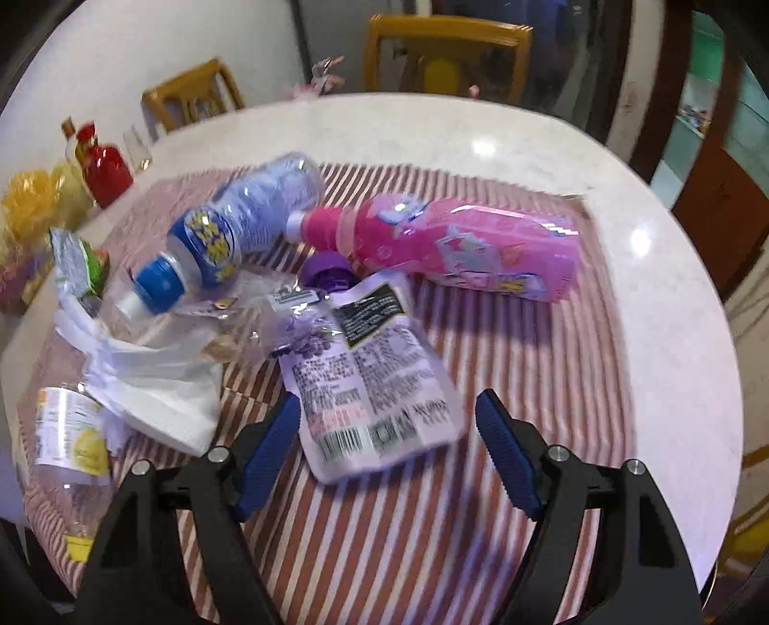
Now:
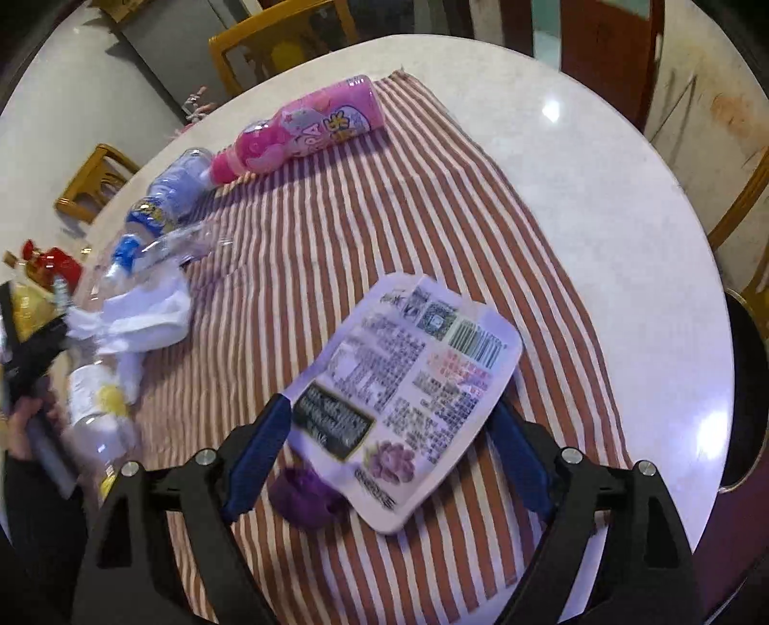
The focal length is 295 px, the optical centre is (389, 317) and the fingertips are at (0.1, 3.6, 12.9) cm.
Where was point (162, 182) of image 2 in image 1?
[241, 194]
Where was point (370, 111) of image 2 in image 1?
[557, 291]
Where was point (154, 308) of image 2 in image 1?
[164, 395]
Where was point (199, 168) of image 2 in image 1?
[297, 197]
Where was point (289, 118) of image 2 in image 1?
[455, 245]
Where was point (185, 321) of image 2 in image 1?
[201, 442]
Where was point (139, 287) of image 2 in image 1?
[153, 350]
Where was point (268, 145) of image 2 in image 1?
[405, 260]
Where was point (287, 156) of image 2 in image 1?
[419, 272]
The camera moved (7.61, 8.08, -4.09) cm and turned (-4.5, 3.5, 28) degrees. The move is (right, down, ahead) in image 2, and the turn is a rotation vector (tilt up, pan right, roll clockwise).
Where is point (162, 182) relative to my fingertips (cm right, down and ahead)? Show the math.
In image 1: (241, 194)
Lens distortion: too large to triangulate
Estimated depth ≈ 18.0 cm
Right of the camera ≈ -19.9 cm
Down from the camera ≈ -11.8 cm
From the fingertips = (right, down, depth) - fingertips = (-19.9, -11.8, 18.0) - (0.1, 3.6, 12.9) = (-20.0, -15.4, 5.1) cm
Between the fingers? no
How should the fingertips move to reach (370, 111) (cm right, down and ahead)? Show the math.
In image 1: (557, 291)
Lens distortion: too large to triangulate
Estimated depth ≈ 18.7 cm
Right of the camera ≈ -1.4 cm
Down from the camera ≈ -15.9 cm
From the fingertips = (right, down, depth) - fingertips = (-1.4, -15.9, 18.7) - (0.1, 3.6, 12.9) = (-1.5, -19.5, 5.8) cm
Between the fingers? no
